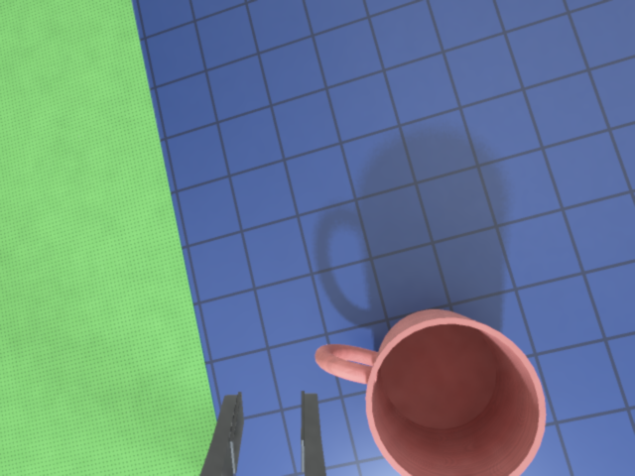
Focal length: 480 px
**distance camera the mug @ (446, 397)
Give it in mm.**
341 mm

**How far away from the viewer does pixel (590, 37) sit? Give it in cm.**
35.4 cm

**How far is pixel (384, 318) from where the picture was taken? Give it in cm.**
35.8 cm

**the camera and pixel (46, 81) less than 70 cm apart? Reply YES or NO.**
NO

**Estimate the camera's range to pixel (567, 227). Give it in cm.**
34.3 cm

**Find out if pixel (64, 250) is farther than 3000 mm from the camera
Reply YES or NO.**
NO

